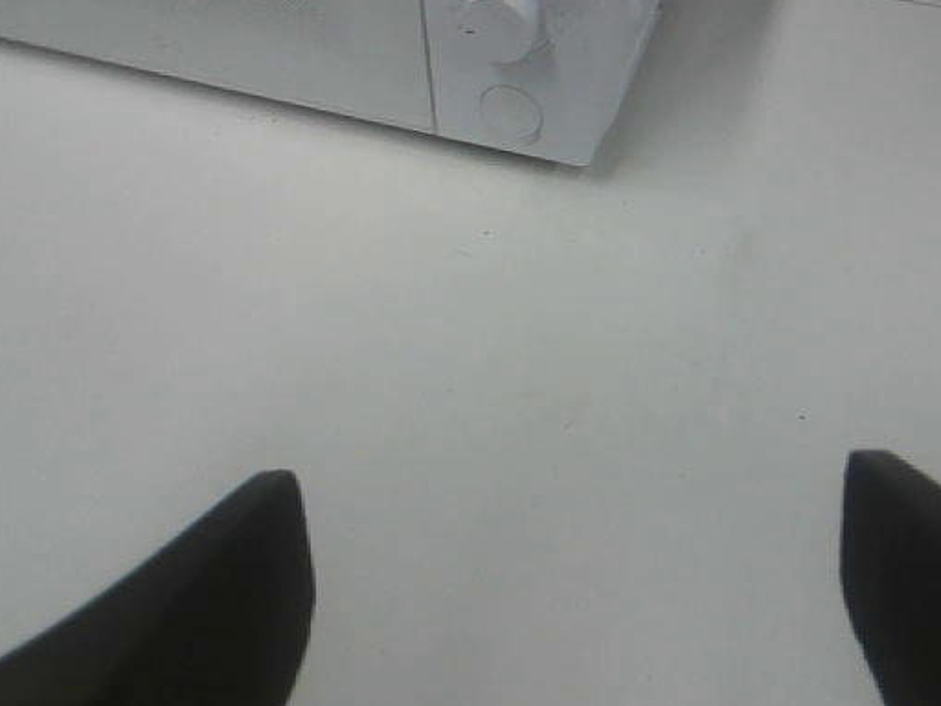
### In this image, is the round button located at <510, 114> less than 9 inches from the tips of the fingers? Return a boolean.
False

